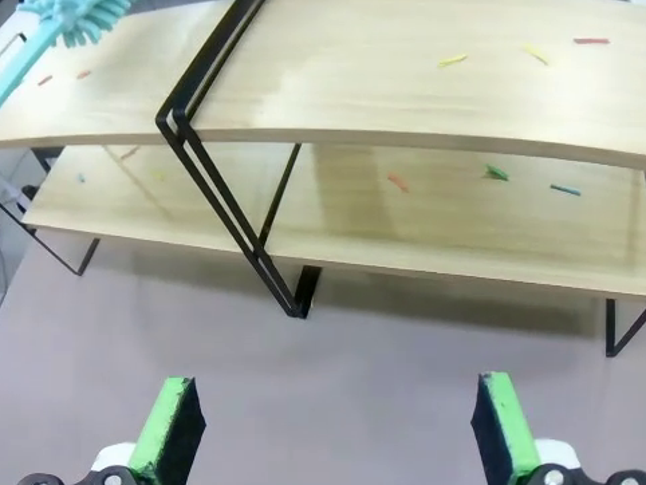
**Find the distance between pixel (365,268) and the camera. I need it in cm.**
46.4

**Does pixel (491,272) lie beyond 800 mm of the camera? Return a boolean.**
False

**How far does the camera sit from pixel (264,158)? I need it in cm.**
57.5

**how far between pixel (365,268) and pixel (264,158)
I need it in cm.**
20.2

